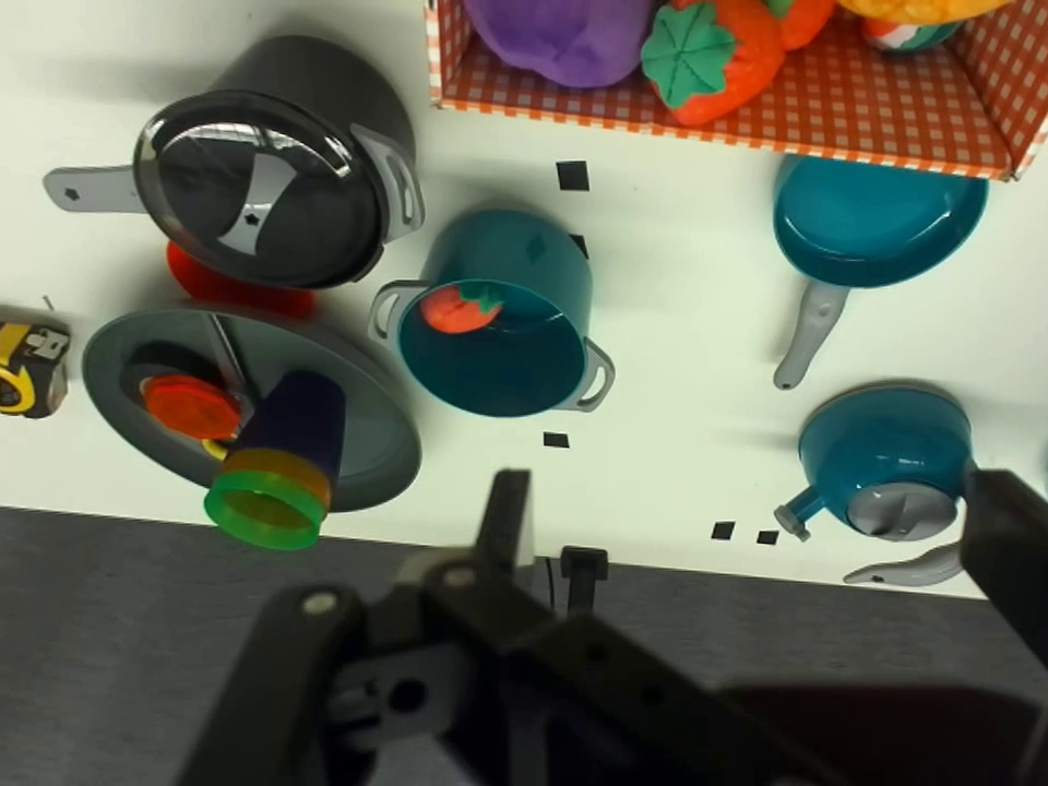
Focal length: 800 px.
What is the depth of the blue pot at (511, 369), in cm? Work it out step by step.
Actual size: about 14.1 cm
Edges: (433, 249), (592, 408)
Size in the image = sqrt((592 - 433)^2 + (408 - 249)^2) = 225 px
Depth = focal length * actual size / size in the image = 800 * 14.1 / 225 = 50.1 cm
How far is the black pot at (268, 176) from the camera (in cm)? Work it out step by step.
Actual size: about 10.8 cm
Edges: (193, 97), (311, 287)
Size in the image = sqrt((311 - 193)^2 + (287 - 97)^2) = 224 px
Depth = focal length * actual size / size in the image = 800 * 10.8 / 224 = 38.6 cm
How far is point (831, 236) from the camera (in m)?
0.487
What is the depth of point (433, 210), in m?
0.498
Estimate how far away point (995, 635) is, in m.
1.299
